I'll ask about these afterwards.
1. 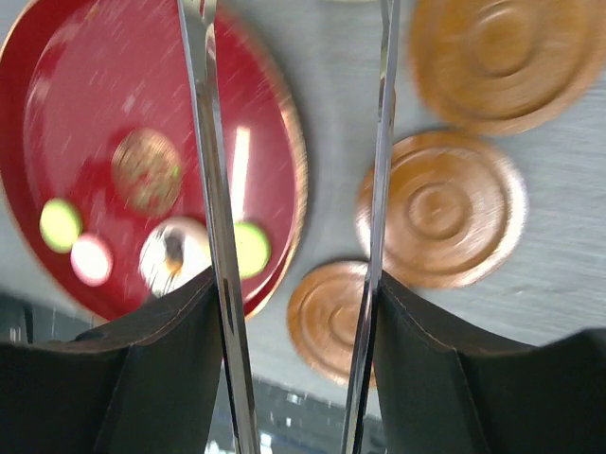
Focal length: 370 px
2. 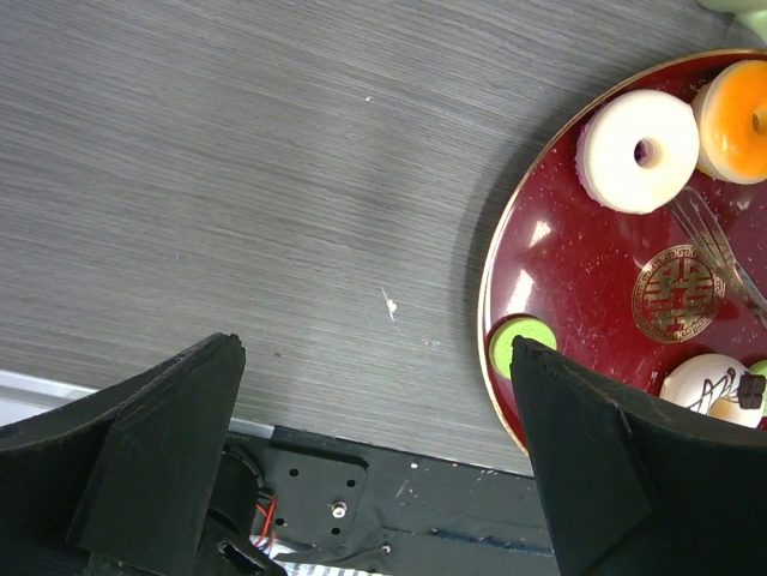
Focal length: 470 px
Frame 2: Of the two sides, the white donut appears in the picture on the right.
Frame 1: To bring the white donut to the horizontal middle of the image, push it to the right.
